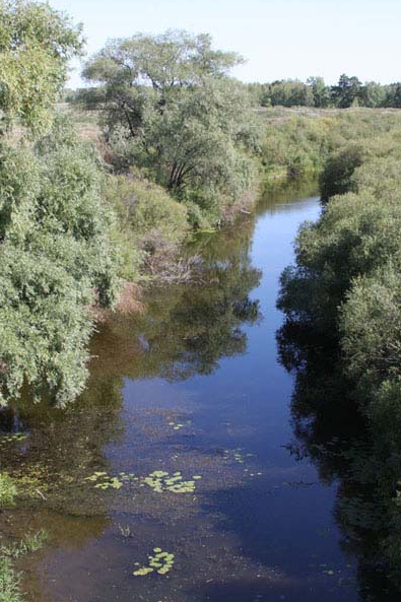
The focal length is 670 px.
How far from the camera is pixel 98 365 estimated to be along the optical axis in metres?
21.4

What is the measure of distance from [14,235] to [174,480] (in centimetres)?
724

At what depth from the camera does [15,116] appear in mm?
15370

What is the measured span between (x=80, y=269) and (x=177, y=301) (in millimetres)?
10063

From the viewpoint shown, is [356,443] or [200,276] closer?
[356,443]

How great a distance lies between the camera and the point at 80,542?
12.9 m

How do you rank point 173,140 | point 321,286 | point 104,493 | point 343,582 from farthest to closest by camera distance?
point 173,140, point 321,286, point 104,493, point 343,582

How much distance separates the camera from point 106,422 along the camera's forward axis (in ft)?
57.8

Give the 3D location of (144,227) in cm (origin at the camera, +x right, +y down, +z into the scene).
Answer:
(-268, -351, 3204)

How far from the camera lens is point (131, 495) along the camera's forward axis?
1432 cm

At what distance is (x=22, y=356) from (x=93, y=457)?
290 cm

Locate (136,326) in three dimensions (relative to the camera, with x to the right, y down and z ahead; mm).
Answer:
(-2405, 948, 25264)

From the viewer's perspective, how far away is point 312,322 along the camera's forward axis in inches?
952

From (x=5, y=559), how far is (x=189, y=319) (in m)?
15.0

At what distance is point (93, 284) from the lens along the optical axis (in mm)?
20872

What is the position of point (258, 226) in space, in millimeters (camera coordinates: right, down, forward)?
(3801, -4873, 43839)

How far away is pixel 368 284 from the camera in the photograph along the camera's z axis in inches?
709

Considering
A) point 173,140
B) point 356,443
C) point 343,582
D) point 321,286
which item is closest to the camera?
point 343,582

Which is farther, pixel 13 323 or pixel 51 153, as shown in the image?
pixel 51 153

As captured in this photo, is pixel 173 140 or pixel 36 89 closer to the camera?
pixel 36 89

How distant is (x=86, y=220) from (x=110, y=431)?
20.5 feet

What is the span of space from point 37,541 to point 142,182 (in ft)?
81.0

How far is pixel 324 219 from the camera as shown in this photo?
27.4 meters
